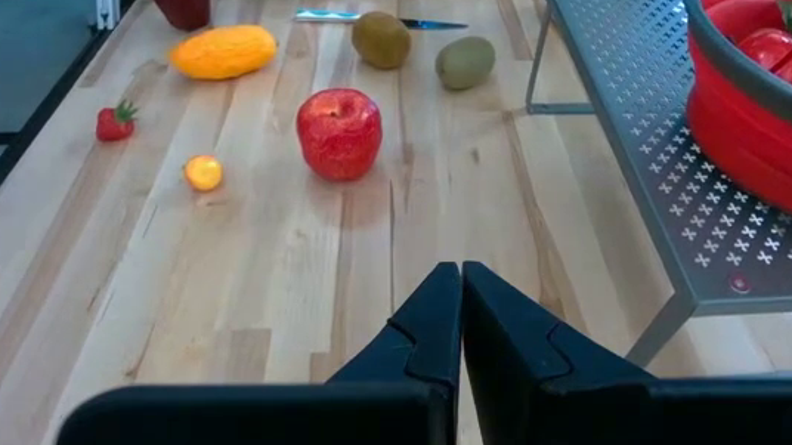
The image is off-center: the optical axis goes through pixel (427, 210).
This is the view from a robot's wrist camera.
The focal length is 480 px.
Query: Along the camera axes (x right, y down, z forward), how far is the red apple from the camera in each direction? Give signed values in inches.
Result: (-2.8, -3.0, 16.1)
